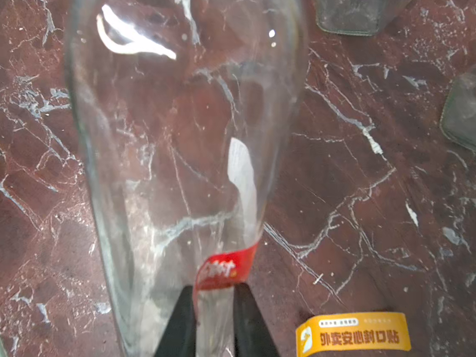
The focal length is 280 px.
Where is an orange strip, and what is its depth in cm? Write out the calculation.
Pixel: (352, 335)
Edge pixels: (295, 341), (407, 328)
Apparent span = sqrt((407 - 295)^2 + (341 - 328)^2) = 113 px
True span: about 7.4 cm
Distance = focal length * true span / apparent span = 280 * 7.4 / 113 = 18.3 cm
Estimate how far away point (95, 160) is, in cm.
22.3
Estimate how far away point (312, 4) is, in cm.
23.5
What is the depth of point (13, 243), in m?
0.219
